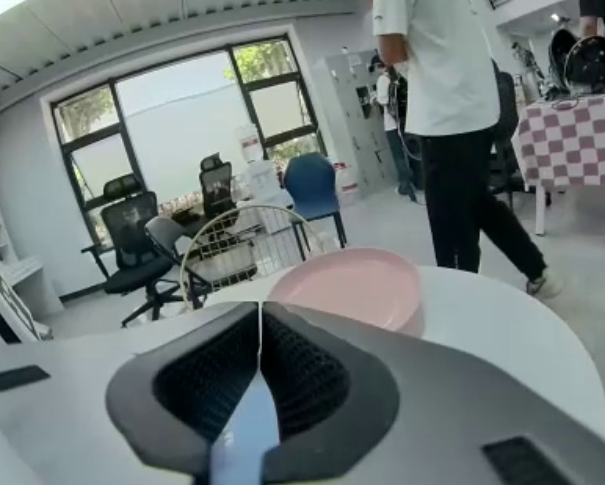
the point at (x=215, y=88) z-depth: 8.2 feet.
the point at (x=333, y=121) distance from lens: 9.0 feet.
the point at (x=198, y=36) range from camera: 6.5 feet.
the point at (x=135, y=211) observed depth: 5.6 feet.
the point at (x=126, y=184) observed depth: 5.4 feet.
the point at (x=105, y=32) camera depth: 4.5 feet.
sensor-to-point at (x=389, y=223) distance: 6.9 feet.
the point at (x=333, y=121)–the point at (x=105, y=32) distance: 9.8 feet.
